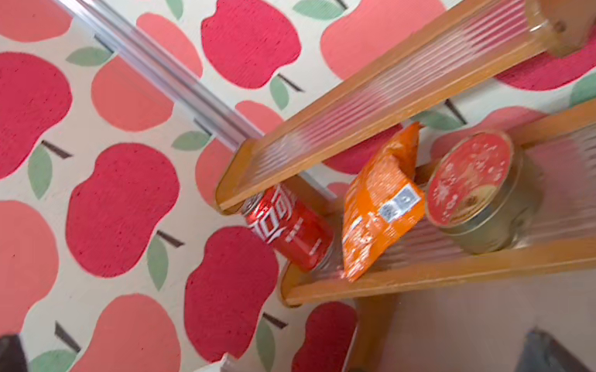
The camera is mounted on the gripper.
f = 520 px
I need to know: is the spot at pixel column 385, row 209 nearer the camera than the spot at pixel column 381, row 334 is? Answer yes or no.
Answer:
Yes.
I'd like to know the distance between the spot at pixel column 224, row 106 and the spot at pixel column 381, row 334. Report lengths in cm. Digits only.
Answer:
40.1
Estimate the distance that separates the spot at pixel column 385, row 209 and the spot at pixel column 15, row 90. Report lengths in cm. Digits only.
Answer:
55.3
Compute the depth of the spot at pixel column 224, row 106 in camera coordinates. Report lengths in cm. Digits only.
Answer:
86.2
